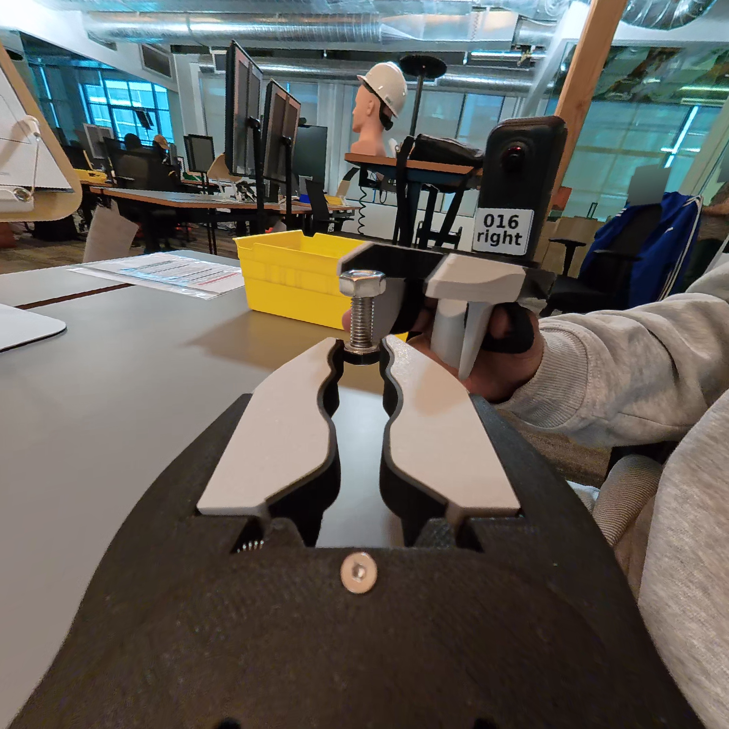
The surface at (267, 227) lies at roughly 314 cm from the camera.
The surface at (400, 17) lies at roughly 369 cm from the camera.
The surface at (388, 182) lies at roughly 174 cm from the camera.
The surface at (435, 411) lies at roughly 9 cm from the camera.
